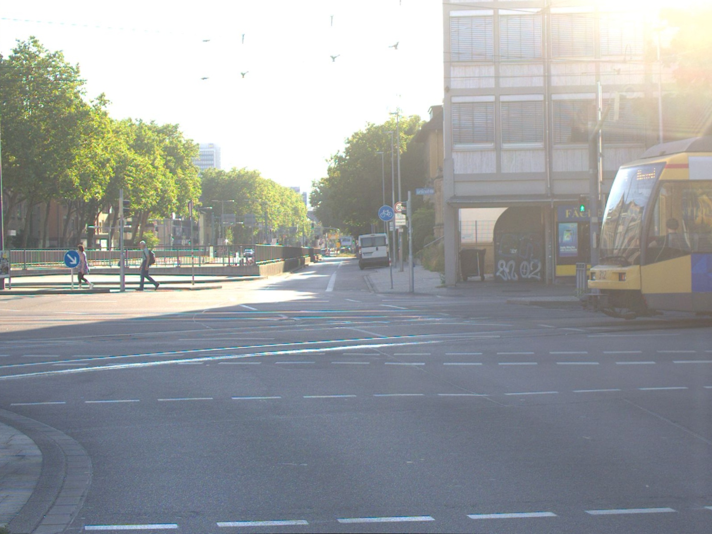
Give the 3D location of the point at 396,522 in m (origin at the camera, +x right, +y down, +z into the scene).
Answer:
(0.22, 1.39, 8.39)

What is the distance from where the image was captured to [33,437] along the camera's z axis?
1193cm

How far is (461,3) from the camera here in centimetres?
5520

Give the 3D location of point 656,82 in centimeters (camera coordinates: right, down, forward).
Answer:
(1075, -654, 5462)

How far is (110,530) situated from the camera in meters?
8.16

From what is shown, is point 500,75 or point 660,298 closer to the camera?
point 660,298

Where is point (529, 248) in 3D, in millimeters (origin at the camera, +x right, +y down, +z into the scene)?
(6622, -680, 58326)

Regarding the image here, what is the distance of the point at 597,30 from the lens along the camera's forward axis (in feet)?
179

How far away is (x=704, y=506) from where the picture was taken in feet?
29.1

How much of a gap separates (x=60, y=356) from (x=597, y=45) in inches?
1472

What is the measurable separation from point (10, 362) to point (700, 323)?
496 inches

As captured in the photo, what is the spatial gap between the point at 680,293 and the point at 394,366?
29.3 ft

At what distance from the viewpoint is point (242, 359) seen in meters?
19.9

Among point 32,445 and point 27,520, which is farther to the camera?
point 32,445

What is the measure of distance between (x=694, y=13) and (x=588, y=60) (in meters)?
6.43

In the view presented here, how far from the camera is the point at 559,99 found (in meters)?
54.9

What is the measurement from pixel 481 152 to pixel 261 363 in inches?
1454

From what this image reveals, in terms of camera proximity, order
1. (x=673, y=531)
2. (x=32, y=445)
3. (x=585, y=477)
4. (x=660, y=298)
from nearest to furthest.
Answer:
(x=673, y=531), (x=585, y=477), (x=32, y=445), (x=660, y=298)

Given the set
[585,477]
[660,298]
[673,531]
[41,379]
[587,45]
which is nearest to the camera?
[673,531]

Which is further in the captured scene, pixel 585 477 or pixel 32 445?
pixel 32 445

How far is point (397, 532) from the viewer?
804 centimetres

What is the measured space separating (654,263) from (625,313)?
1.30 metres

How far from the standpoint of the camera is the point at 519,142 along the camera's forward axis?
181 ft
